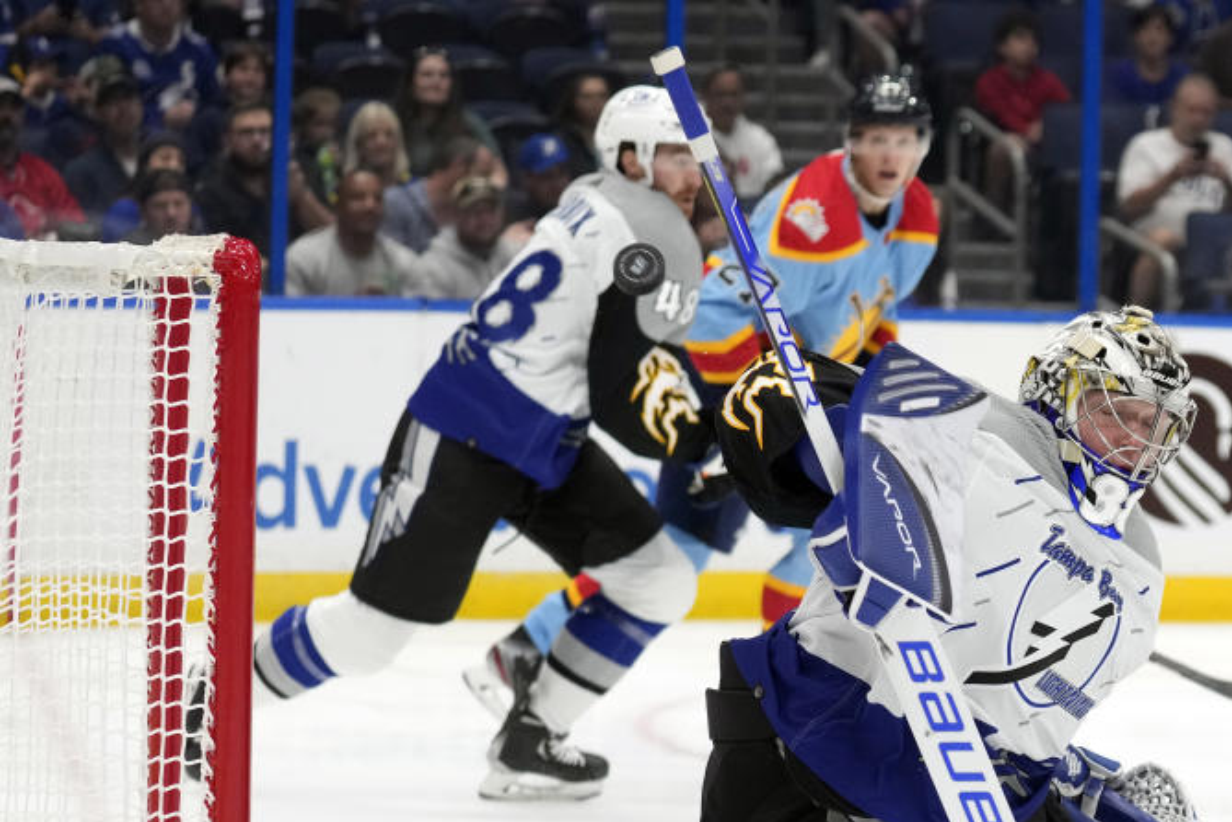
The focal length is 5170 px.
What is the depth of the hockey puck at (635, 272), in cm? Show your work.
Edge pixels: (638, 242), (638, 296)
True span ≈ 8.5 cm
Span in the image = 296 - 242 = 54 px
Distance from the camera = focal length × true span / span in the image = 5170 × 8.5 / 54 = 813.8 cm
